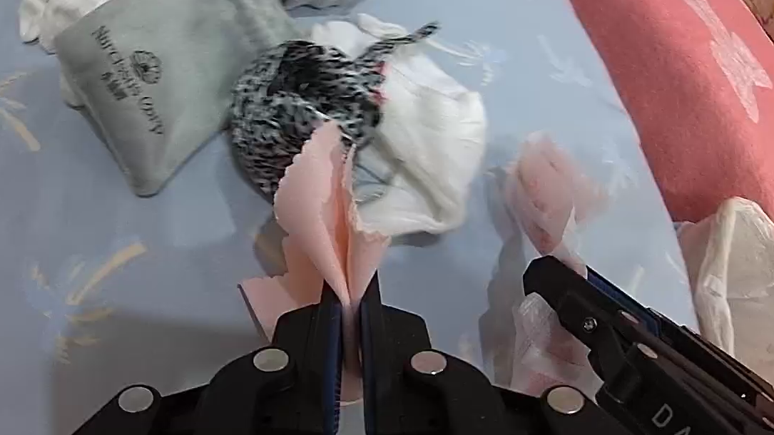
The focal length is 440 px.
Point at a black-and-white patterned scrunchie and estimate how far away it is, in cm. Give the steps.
Location: (295, 104)
Edges: (301, 40), (366, 144)
Size in the image = sqrt((366 - 301)^2 + (144 - 40)^2) = 123 px
Real size ≈ 4.4 cm
Depth = focal length * real size / size in the image = 440 * 4.4 / 123 = 15.7 cm
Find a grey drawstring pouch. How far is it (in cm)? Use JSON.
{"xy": [131, 96], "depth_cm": 14.6}
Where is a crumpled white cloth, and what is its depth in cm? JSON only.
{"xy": [432, 140], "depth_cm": 19.9}
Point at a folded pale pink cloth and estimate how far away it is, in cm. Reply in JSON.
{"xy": [338, 212], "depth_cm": 11.9}
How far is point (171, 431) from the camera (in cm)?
6.3
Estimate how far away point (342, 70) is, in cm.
15.2
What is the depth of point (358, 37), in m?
0.210
